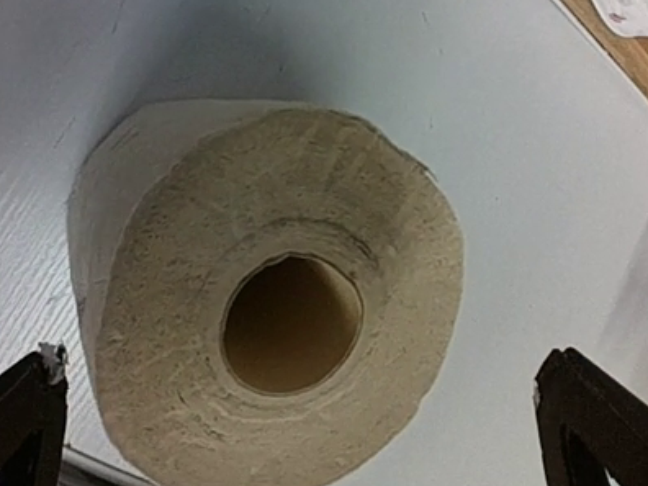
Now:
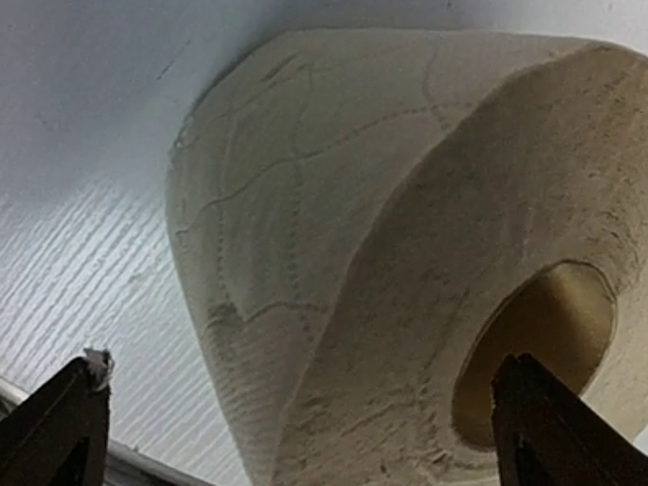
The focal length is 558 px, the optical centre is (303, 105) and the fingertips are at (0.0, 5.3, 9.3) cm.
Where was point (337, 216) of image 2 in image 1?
[114, 228]
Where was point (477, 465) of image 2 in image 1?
[261, 406]
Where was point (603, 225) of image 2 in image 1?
[321, 228]
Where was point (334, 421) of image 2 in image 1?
[133, 357]
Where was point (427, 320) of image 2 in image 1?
[183, 291]
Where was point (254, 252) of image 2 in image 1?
[90, 257]
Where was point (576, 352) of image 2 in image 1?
[345, 326]
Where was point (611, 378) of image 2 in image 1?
[373, 348]
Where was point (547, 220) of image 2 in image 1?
[265, 226]
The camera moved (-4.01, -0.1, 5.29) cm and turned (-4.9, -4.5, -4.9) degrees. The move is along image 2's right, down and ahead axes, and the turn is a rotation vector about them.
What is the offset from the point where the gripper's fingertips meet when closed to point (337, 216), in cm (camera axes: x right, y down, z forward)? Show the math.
Match in image 1: (114, 228)
Lens distortion: too large to triangulate
Estimated depth ≈ 7.8 cm
Right of the camera = (x - centre x) · depth / focal length = (337 - 303) · 7.8 / 558 = 0.5 cm
Down from the camera = (y - centre y) · depth / focal length = (216 - 105) · 7.8 / 558 = 1.6 cm
From the fingertips = (right, down, depth) - fingertips = (0.5, 1.6, 7.8) - (0.0, 5.3, 9.3) = (0.5, -3.7, -1.5) cm
If I closed now, would that point be between the fingertips? no
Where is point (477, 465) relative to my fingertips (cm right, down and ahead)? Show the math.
Match in image 1: (261, 406)
Lens distortion: too large to triangulate
Estimated depth ≈ 8.8 cm
Right of the camera ≈ 3.3 cm
Down from the camera ≈ 6.9 cm
From the fingertips = (right, down, depth) - fingertips = (3.3, 6.9, 8.8) - (0.0, 5.3, 9.3) = (3.3, 1.6, -0.5) cm
If I closed now, would that point be between the fingertips? maybe
